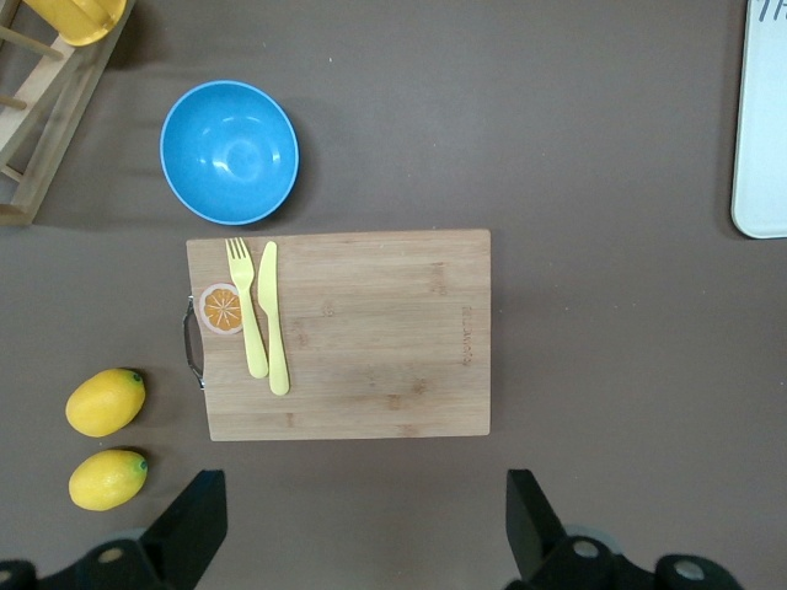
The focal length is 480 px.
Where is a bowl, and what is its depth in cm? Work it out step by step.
Pixel: (228, 148)
Edge pixels: (177, 101), (281, 204)
Size in pixels = sqrt((281 - 177)**2 + (204 - 101)**2) = 146 px
Actual size ~ 13.5 cm
Distance = focal length * actual size / size in pixels = 480 * 13.5 / 146 = 44.4 cm
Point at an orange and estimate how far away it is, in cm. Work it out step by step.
Pixel: (219, 301)
Edge pixels: (218, 284), (221, 333)
Size in pixels = sqrt((221 - 218)**2 + (333 - 284)**2) = 49 px
Actual size ~ 5.5 cm
Distance = focal length * actual size / size in pixels = 480 * 5.5 / 49 = 53.9 cm
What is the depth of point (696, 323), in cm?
53.5
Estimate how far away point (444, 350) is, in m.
0.533
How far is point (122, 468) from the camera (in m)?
0.537
